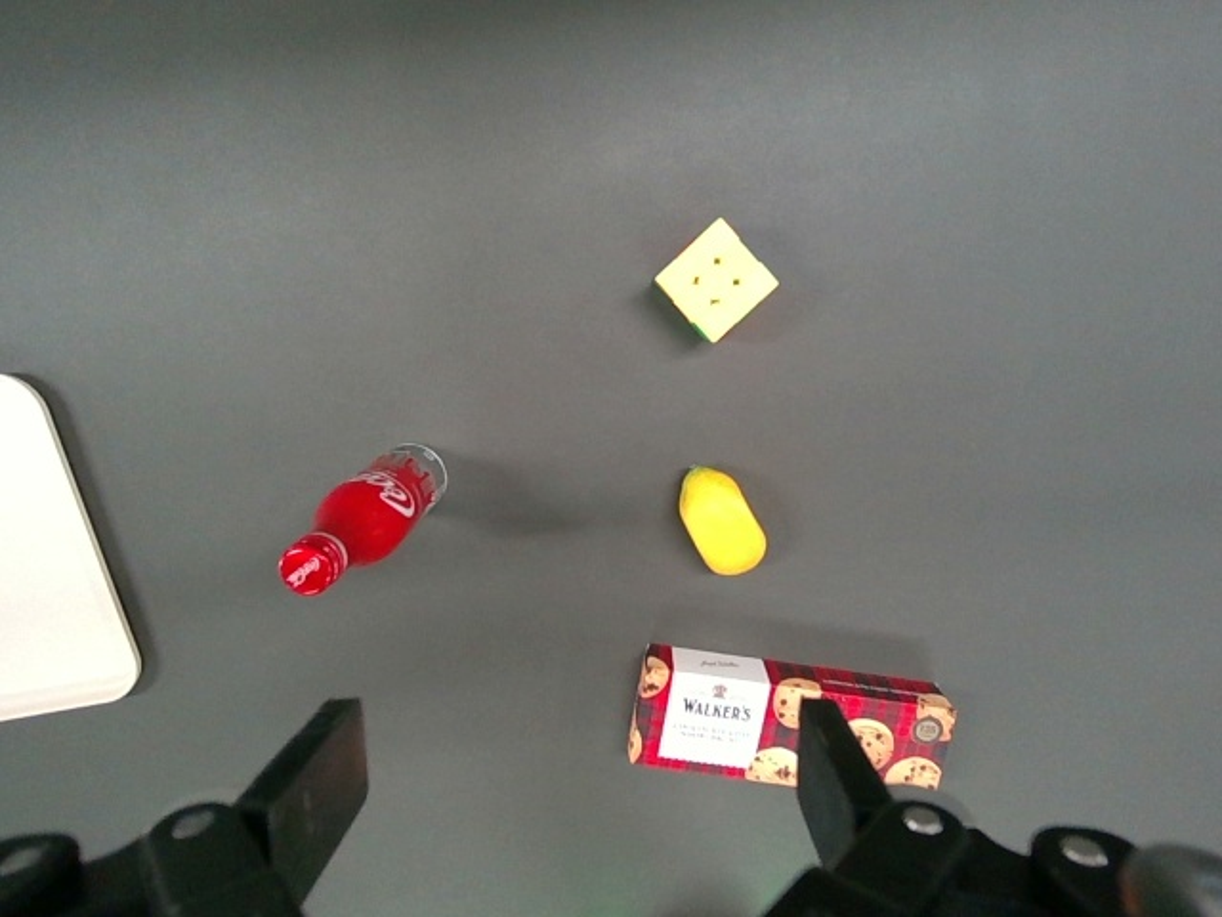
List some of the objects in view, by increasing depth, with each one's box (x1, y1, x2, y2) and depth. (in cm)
- red soda bottle: [279, 443, 447, 596]; 42.9 cm
- yellow sponge: [655, 218, 779, 342]; 46.5 cm
- yellow lemon: [678, 466, 768, 575]; 50.8 cm
- red plaid cookie box: [628, 644, 957, 789]; 54.9 cm
- white tray: [0, 374, 139, 720]; 57.5 cm

